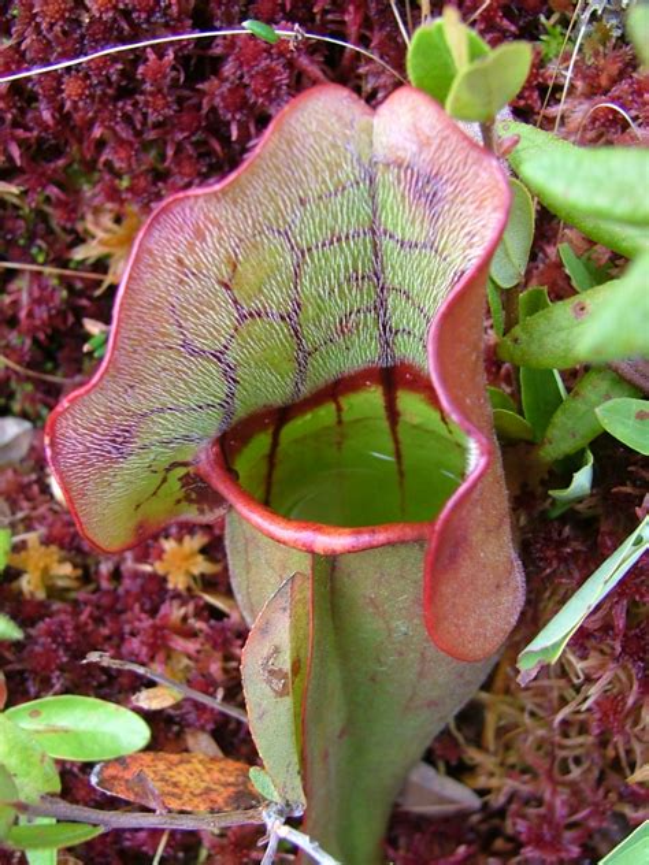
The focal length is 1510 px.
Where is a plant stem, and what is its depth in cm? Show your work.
Location: (134, 816)
Edges: (11, 805), (263, 821)
Size in the image = sqrt((263 - 11)^2 + (821 - 805)^2) = 253 px
Real size: about 3.8 cm
Distance from the camera = focal length * real size / size in the image = 1510 * 3.8 / 253 = 22.7 cm
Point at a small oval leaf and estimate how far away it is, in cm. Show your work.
Location: (81, 727)
Edges: (6, 713), (149, 738)
Size in the image = sqrt((149 - 6)^2 + (738 - 713)^2) = 145 px
Real size: about 2.5 cm
Distance from the camera = focal length * real size / size in the image = 1510 * 2.5 / 145 = 26.0 cm
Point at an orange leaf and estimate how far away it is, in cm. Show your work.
Location: (178, 782)
Edges: (92, 773), (255, 790)
Size in the image = sqrt((255 - 92)^2 + (790 - 773)^2) = 164 px
Real size: about 2.8 cm
Distance from the camera = focal length * real size / size in the image = 1510 * 2.8 / 164 = 25.8 cm
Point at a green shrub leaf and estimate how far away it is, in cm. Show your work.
Location: (538, 381)
Edges: (533, 288), (541, 438)
Size in the image = sqrt((541 - 533)^2 + (438 - 288)^2) = 150 px
Real size: about 2.6 cm
Distance from the camera = focal length * real size / size in the image = 1510 * 2.6 / 150 = 26.2 cm
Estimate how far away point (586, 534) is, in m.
0.268
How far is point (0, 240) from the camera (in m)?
0.314
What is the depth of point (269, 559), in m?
0.234
